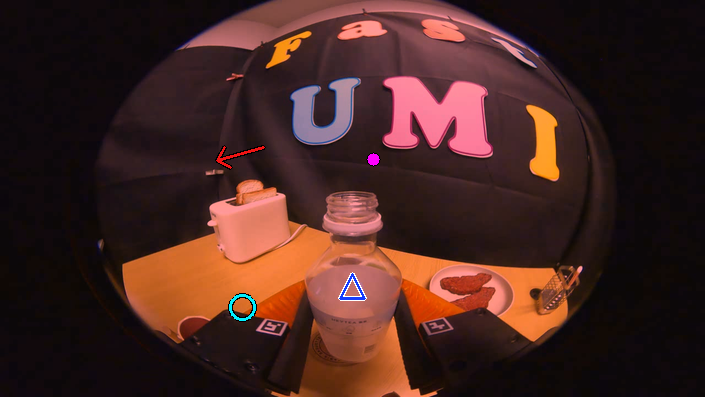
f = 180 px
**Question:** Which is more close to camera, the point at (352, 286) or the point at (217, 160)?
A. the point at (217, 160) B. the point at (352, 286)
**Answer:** B

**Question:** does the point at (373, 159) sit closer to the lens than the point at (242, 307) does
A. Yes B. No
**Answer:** B

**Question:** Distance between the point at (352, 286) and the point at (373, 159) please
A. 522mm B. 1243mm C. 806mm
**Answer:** A

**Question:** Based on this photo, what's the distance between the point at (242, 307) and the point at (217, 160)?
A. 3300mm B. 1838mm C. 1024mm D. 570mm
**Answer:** C

